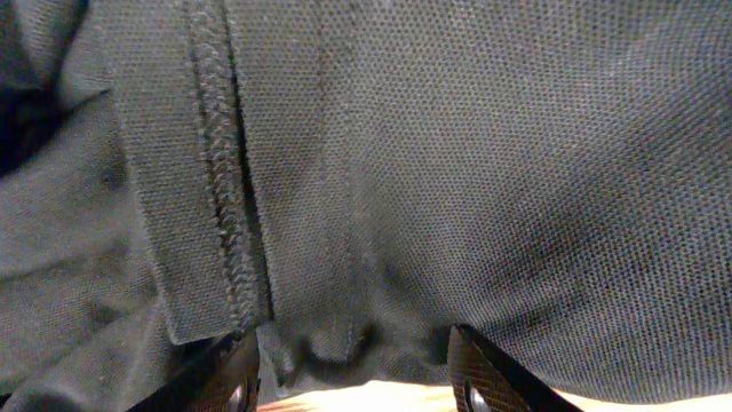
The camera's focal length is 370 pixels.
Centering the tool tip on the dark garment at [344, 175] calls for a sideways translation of 0.3 centimetres to the left.
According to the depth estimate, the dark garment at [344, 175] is 7.0 centimetres from the camera.
